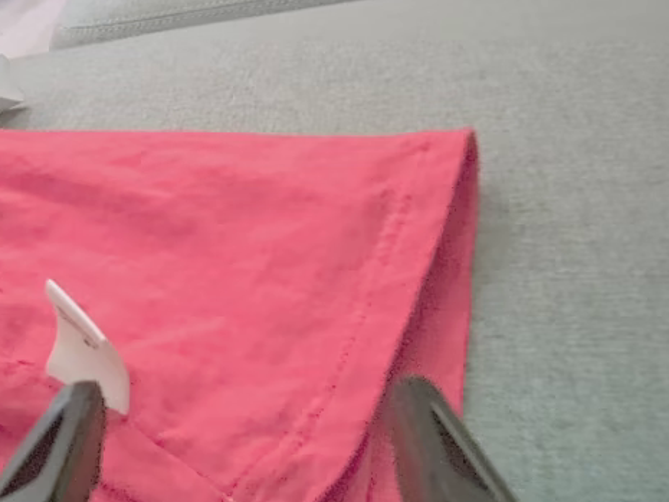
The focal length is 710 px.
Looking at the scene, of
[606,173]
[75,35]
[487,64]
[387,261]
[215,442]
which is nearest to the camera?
[215,442]

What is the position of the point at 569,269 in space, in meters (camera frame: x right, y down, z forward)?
(0.066, 0.006, 0.213)

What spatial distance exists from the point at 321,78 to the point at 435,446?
256mm

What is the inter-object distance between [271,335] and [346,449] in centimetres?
4.3

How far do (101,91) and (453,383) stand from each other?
10.10 inches

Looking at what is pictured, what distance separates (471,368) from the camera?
19.0cm

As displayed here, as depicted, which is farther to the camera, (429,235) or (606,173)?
(606,173)

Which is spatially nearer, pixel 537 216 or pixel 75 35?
pixel 537 216

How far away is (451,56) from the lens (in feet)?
1.078

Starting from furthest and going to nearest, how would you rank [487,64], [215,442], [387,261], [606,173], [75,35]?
[75,35]
[487,64]
[606,173]
[387,261]
[215,442]

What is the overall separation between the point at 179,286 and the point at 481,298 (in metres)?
0.089

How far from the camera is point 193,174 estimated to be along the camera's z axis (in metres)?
0.238

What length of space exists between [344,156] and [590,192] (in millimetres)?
77

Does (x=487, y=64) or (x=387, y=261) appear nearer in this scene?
(x=387, y=261)

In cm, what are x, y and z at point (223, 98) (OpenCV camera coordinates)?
(-5.0, -6.8, 32.4)

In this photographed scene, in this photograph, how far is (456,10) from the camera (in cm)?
37.8

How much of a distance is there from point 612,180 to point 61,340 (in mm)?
175

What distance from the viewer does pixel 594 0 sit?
365mm

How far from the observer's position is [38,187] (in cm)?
25.1

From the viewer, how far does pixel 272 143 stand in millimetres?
251

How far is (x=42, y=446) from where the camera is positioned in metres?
0.087

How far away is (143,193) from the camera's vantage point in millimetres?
234

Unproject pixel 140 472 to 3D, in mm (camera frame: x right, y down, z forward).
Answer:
(-47, 53, 162)
